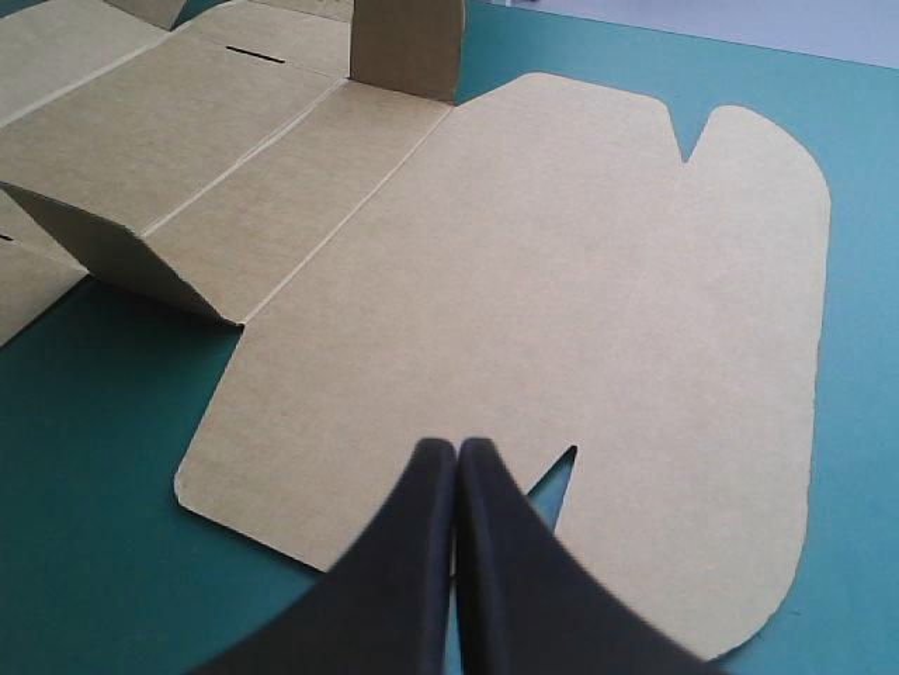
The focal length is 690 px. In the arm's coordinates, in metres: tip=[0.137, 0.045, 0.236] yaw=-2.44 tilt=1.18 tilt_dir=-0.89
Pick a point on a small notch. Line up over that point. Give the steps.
Small notch: at (561, 468)
Where the gripper would land: below the picture
Gap right in the picture ≈ 0.058 m
Gap up in the picture ≈ 0.111 m
Picture right, in the arm's axes = (cos(yaw), sin(yaw)) = (cos(-2.44), sin(-2.44)) = (-0.764, -0.645)
Picture up, in the arm's axes = (-sin(yaw), cos(yaw)) = (0.645, -0.764)
Move = gap right × picture right + gap up × picture up = 0.058 × (-0.764, -0.645) + 0.111 × (0.645, -0.764) = (0.027, -0.122) m
Goal = tip + move = (0.137, 0.045) + (0.027, -0.122) = (0.164, -0.077) m
Length of the move = √(0.027² + (-0.122)²) = 0.125 m
Lined up to begin with (within 0.02 m)? 0.125 ≥ 0.02, so no
